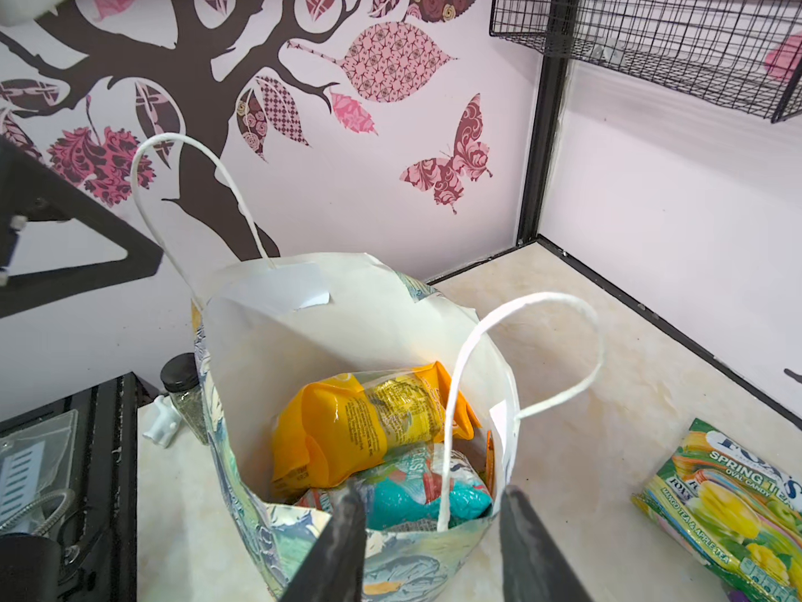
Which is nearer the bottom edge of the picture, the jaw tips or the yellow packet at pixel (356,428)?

The jaw tips are nearer the bottom of the picture than the yellow packet at pixel (356,428).

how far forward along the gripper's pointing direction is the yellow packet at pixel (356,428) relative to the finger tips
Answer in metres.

The remaining forward travel before the fingers are even with the yellow packet at pixel (356,428) is 0.139 metres.

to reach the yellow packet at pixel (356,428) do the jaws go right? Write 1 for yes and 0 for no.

0

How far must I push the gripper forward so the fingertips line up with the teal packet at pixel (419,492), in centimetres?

Looking down the gripper's axis, the fingertips are behind the teal packet at pixel (419,492) by 8.7 centimetres.

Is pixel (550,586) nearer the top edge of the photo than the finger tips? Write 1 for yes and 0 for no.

0.

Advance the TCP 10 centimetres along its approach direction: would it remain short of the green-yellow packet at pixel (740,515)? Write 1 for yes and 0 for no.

1

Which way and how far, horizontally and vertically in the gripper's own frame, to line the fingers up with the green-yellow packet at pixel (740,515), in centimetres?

The sideways and vertical offset from the gripper's axis to the green-yellow packet at pixel (740,515) is 29.7 centimetres right and 24.8 centimetres down.

